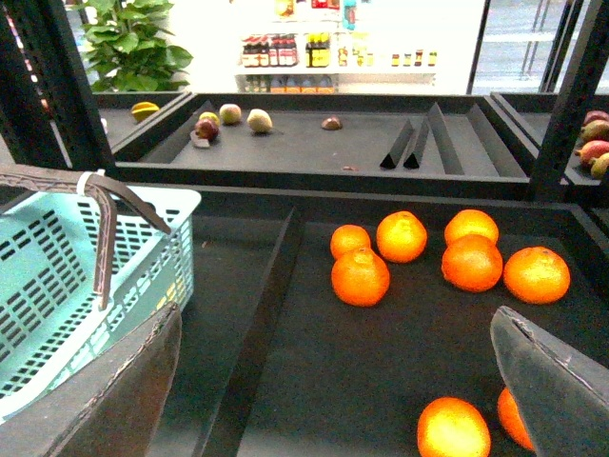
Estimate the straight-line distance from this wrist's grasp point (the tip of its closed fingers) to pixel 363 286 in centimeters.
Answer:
52.8

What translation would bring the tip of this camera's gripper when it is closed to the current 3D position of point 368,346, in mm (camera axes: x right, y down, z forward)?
(92, 153, 488)

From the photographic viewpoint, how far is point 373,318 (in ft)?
2.078

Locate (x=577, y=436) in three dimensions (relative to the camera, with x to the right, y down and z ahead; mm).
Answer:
(53, 40, 73)

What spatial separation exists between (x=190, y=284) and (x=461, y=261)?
466mm

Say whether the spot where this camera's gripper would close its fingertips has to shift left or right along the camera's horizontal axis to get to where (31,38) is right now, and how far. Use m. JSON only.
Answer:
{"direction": "left", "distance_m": 0.576}

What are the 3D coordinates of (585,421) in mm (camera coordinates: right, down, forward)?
(53, 36, 71)

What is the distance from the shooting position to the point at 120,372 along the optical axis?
7.2cm

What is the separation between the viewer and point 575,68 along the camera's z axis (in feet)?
2.156

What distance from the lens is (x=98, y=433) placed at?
0.067 meters

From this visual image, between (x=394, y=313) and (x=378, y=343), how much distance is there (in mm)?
69

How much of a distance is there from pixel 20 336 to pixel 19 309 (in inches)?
1.79

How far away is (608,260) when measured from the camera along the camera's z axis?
0.628 metres

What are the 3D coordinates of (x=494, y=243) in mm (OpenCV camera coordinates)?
(350, 19, 695)

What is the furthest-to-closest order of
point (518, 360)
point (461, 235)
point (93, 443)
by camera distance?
point (461, 235) → point (518, 360) → point (93, 443)

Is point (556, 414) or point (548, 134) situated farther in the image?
point (548, 134)

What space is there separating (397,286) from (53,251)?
0.612 m

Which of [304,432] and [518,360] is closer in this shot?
[518,360]

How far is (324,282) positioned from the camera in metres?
0.713

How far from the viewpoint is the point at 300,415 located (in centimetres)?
50.6

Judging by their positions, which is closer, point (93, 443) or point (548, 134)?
point (93, 443)

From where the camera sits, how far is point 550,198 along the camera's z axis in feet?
2.610

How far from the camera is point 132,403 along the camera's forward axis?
7.6cm

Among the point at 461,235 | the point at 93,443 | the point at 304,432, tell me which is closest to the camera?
the point at 93,443

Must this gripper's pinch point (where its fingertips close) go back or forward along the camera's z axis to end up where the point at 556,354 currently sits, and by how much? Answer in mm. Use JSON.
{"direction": "back", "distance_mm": 22}

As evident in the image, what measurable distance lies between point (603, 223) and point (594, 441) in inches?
34.44
